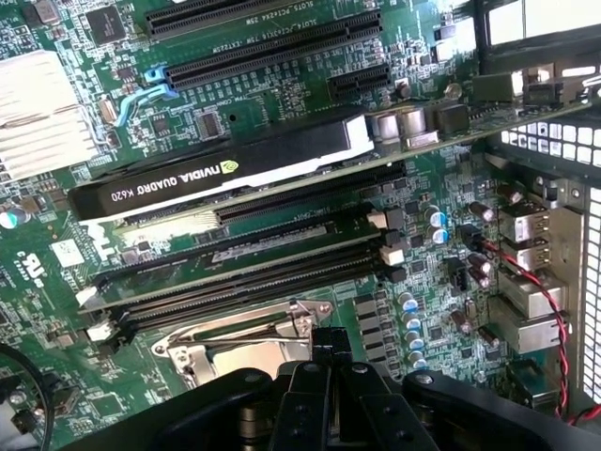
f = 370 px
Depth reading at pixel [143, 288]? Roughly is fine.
~0.16 m
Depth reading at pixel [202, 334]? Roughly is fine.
~0.20 m
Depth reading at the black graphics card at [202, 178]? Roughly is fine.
~0.10 m
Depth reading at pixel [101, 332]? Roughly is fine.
~0.18 m
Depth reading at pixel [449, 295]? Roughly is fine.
~0.21 m
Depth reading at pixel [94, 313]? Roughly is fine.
~0.17 m
